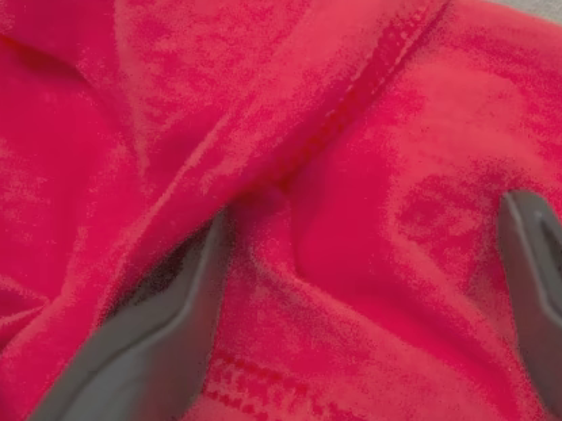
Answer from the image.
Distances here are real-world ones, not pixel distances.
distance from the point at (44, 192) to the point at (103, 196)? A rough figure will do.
About 1 cm, straight-line.
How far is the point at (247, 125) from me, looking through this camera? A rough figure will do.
Maybe 10 cm.
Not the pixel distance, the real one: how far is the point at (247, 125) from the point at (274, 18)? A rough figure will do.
They're about 2 cm apart.
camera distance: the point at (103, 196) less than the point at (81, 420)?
Nope.
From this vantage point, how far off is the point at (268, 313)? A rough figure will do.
Depth: 10 cm.
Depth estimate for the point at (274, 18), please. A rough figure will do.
Approximately 11 cm.
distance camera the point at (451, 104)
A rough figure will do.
Approximately 11 cm.
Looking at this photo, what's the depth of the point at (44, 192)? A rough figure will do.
It's about 12 cm away.
